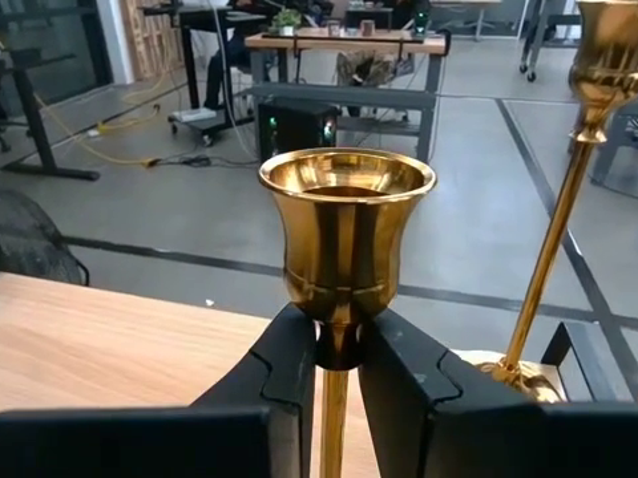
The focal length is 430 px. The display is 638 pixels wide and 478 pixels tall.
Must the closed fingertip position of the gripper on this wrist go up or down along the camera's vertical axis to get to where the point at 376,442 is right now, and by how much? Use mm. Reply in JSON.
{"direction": "down", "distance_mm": 21}

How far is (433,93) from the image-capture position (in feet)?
8.869

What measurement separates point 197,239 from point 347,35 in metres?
1.597

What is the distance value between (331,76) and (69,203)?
79.92 inches

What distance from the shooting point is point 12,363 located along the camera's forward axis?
25.0 cm

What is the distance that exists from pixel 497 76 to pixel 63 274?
5319 millimetres

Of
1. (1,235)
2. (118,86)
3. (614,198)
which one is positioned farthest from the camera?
(118,86)

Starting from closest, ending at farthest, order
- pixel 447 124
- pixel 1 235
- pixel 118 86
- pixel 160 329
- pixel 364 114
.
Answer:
1. pixel 160 329
2. pixel 1 235
3. pixel 364 114
4. pixel 447 124
5. pixel 118 86

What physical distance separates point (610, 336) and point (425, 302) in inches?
27.35

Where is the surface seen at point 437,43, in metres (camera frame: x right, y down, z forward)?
(0.694, -1.149, 2.546)

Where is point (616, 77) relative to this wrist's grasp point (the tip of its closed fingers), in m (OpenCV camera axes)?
(0.089, -0.070, 0.031)

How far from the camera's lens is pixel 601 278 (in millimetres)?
2018

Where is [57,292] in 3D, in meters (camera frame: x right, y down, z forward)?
(-0.192, 0.040, 0.306)

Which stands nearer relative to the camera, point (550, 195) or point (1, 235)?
point (1, 235)

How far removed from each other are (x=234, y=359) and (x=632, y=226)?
9.199 feet

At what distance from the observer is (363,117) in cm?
316.2

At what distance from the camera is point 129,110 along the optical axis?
13.735 feet

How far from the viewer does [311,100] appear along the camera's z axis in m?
2.763

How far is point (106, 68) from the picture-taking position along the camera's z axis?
16.399 feet

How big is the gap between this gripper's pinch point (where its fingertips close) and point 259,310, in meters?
1.711

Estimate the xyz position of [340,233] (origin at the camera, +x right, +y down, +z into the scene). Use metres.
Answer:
(0.004, -0.001, 0.080)

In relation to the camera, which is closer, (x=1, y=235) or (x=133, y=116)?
(x=1, y=235)

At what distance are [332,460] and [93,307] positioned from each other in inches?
9.69

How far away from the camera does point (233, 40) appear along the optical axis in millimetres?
3163

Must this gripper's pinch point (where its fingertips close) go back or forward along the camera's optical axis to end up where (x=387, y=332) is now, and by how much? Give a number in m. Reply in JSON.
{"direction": "back", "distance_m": 0.027}

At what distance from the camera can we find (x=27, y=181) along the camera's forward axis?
280.9 cm
